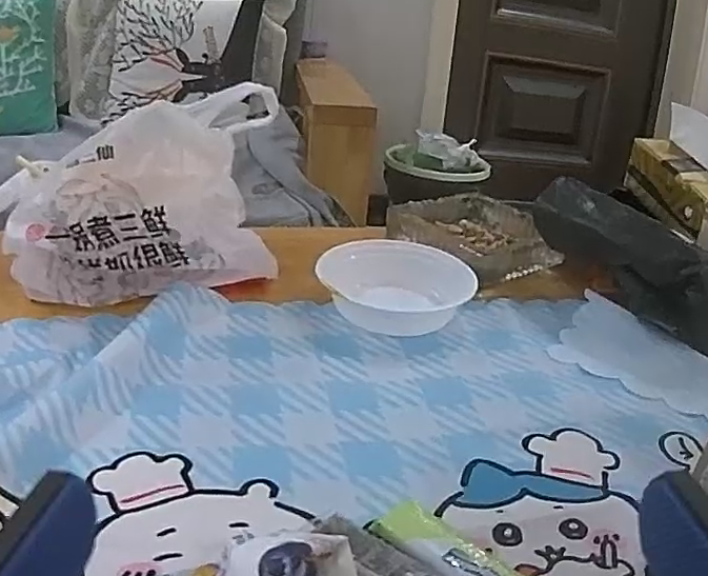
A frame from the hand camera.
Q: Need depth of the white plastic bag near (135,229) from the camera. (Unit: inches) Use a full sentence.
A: The white plastic bag near (135,229) has a depth from the camera of 19.7 in.
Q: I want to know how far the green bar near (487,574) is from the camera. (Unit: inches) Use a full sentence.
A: The range from the camera to the green bar near (487,574) is 12.2 in.
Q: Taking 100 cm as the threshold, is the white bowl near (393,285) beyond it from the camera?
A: No.
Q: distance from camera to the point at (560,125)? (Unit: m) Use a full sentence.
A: The point at (560,125) lies at roughly 2.243 m from the camera.
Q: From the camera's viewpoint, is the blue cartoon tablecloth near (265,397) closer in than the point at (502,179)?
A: Yes.
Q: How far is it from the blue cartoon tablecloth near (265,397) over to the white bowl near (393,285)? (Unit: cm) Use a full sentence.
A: The segment joining the blue cartoon tablecloth near (265,397) and the white bowl near (393,285) has a length of 19.7 cm.
